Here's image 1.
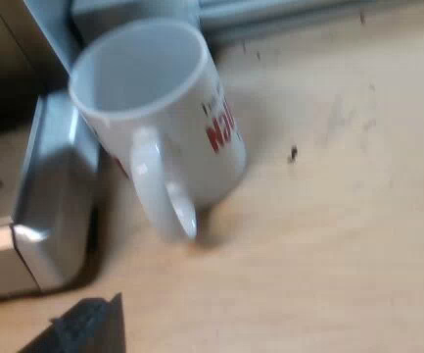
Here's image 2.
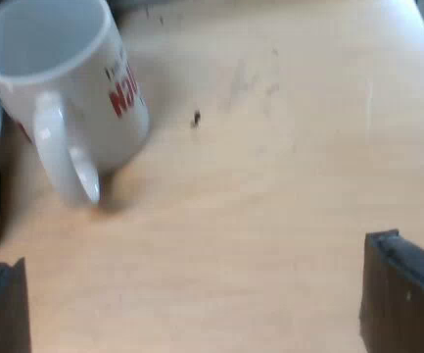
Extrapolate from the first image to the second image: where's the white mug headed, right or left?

left

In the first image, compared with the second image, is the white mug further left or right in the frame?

right

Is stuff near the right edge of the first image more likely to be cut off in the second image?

no

